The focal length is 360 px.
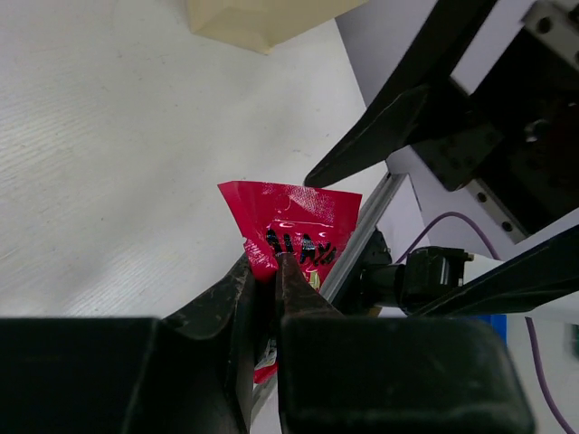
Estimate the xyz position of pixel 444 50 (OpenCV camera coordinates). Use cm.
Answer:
(7.1, -7.5, 15.5)

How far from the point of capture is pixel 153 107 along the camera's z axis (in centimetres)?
30.0

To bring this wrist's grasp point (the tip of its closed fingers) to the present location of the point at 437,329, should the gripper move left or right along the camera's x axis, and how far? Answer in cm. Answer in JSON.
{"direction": "right", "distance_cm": 2.0}

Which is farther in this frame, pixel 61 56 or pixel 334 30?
pixel 334 30

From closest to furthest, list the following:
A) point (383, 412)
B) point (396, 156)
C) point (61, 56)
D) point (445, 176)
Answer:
point (383, 412), point (445, 176), point (61, 56), point (396, 156)

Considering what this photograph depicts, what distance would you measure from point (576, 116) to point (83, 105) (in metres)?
0.291

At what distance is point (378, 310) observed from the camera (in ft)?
1.829

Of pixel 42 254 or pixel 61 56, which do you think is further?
pixel 61 56

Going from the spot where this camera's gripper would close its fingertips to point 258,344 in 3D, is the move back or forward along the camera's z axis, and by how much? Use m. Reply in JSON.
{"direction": "back", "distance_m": 0.028}

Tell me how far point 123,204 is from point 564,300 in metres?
0.443

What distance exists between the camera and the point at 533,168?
16.6 cm

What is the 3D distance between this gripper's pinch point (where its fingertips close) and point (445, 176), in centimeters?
12.2

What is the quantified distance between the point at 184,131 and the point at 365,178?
35.2 centimetres

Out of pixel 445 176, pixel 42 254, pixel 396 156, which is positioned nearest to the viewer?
pixel 445 176

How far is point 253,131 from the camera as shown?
0.394m

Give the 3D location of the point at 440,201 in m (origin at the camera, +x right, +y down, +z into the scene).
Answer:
(0.320, -0.039, 0.720)

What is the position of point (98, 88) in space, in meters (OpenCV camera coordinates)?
(-0.139, -0.100, 0.266)

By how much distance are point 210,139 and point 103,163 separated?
109 millimetres

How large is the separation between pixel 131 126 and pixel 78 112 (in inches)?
1.57

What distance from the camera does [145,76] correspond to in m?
0.297

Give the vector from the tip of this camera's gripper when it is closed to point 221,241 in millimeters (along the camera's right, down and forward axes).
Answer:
(-54, 4, 193)

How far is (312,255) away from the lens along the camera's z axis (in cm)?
15.4

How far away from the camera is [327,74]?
527 millimetres

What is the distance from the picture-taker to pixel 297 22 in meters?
0.371

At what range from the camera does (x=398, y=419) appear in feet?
0.094

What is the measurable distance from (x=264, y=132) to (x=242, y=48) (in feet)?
0.310

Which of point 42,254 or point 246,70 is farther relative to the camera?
point 246,70
